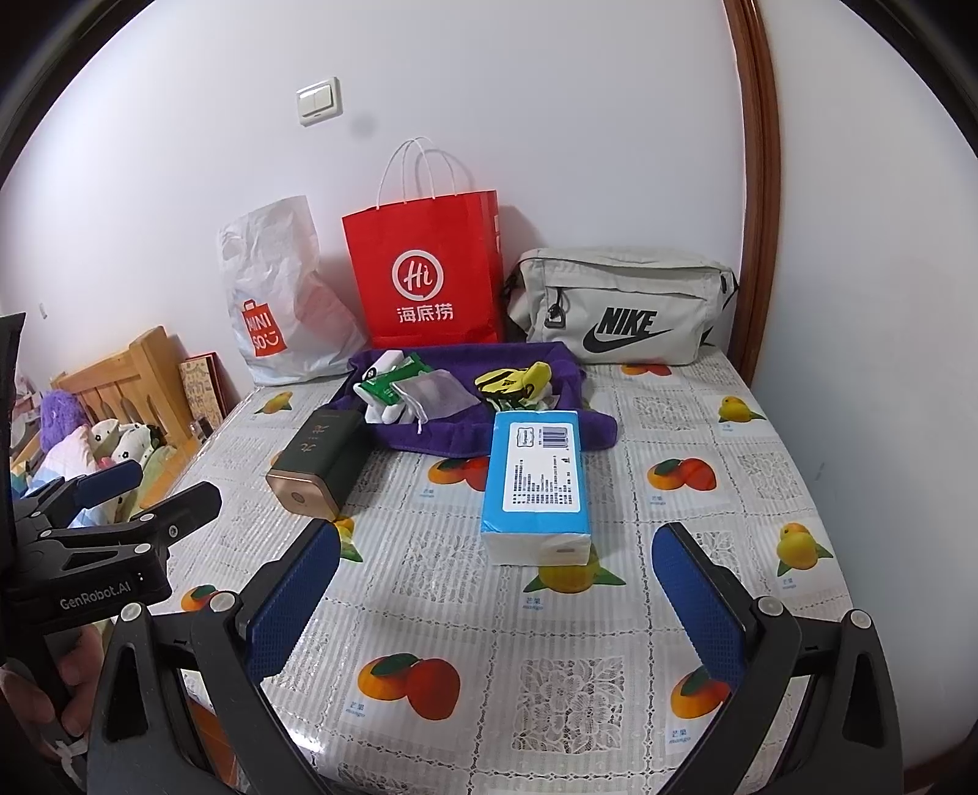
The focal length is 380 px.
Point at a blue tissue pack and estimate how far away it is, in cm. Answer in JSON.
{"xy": [535, 503], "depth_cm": 30.6}
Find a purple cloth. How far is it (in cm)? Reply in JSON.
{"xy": [463, 434], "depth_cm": 42.8}
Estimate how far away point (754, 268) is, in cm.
56.0
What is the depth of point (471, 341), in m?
0.611
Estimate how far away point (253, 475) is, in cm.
44.0
